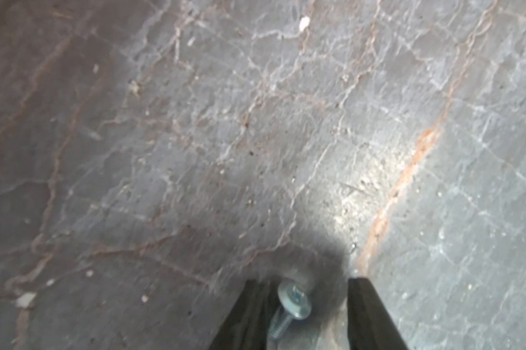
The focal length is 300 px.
The photo places the small silver screw at column 291, row 302 at a depth of 93 millimeters.
